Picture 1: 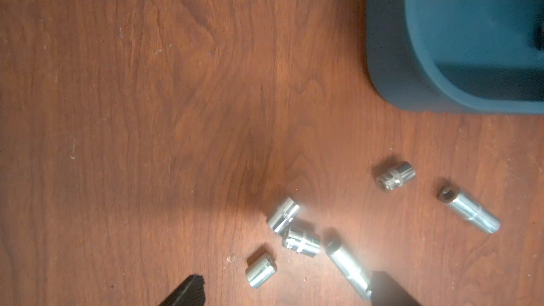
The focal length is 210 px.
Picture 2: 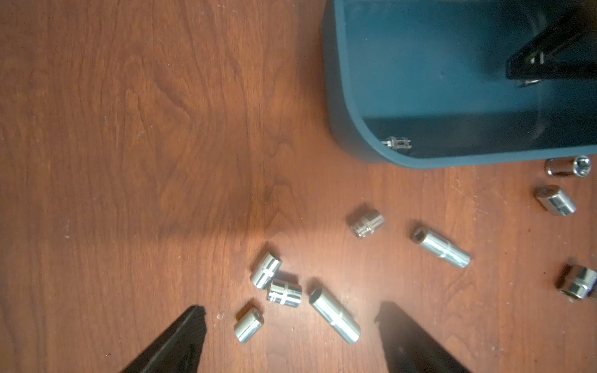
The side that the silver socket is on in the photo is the right.
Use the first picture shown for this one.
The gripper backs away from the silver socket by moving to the left.
